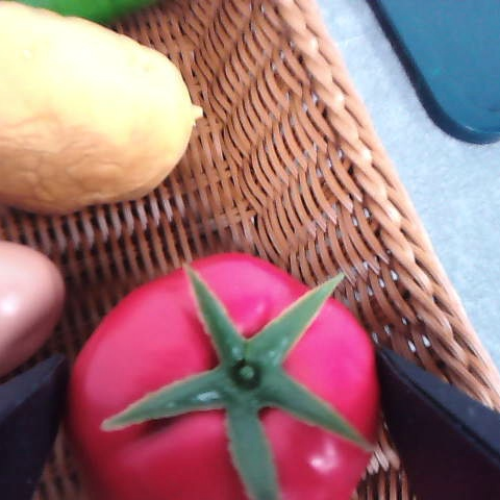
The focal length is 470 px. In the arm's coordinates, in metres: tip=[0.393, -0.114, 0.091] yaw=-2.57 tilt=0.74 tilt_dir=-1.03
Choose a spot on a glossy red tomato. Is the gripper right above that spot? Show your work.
Glossy red tomato: pixel (144, 345)
Where the gripper would land: (227, 364)
Error right in the image ≈ -0.020 m
Error up in the image ≈ 0.001 m
Image right, in the arm's axes = (cos(yaw), sin(yaw)) = (cos(-2.57), sin(-2.57)) = (-0.841, -0.541)
Image up, in the arm's axes = (-sin(yaw), cos(yaw)) = (0.541, -0.841)
Move = error right × image right + error up × image up = -0.020 × (-0.841, -0.541) + 0.001 × (0.541, -0.841) = (0.017, 0.010) m
Target = tip + move = (0.393, -0.114) + (0.017, 0.010) = (0.410, -0.104) m
Distance to move = √(0.017² + 0.010²) = 0.01972 m
Lined up (within 0.02 m)? 0.01972 < 0.02, so yes
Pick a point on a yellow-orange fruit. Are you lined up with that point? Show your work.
Yellow-orange fruit: pixel (40, 104)
Where the gripper would land: (227, 364)
Error right in the image ≈ -0.054 m
Error up in the image ≈ 0.073 m
Image right, in the arm's axes = (cos(yaw), sin(yaw)) = (cos(-2.57), sin(-2.57)) = (-0.841, -0.541)
Image up, in the arm's axes = (-sin(yaw), cos(yaw)) = (0.541, -0.841)
Move = error right × image right + error up × image up = -0.054 × (-0.841, -0.541) + 0.073 × (0.541, -0.841) = (0.085, -0.032) m
Target = tip + move = (0.393, -0.114) + (0.085, -0.032) = (0.478, -0.146) m
Distance to move = √(0.085² + (-0.032)²) = 0.091 m
Lined up (within 0.02 m)? 0.091 ≥ 0.02, so no
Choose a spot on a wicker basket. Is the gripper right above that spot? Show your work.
Wicker basket: pixel (320, 188)
Where the gripper would land: (227, 364)
Error right in the image ≈ 0.032 m
Error up in the image ≈ 0.059 m
Image right, in the arm's axes = (cos(yaw), sin(yaw)) = (cos(-2.57), sin(-2.57)) = (-0.841, -0.541)
Image up, in the arm's axes = (-sin(yaw), cos(yaw)) = (0.541, -0.841)
Move = error right × image right + error up × image up = 0.032 × (-0.841, -0.541) + 0.059 × (0.541, -0.841) = (0.005, -0.067) m
Target = tip + move = (0.393, -0.114) + (0.005, -0.067) = (0.398, -0.181) m
Distance to move = √(0.005² + (-0.067)²) = 0.067 m
Lined up (within 0.02 m)? 0.067 ≥ 0.02, so no
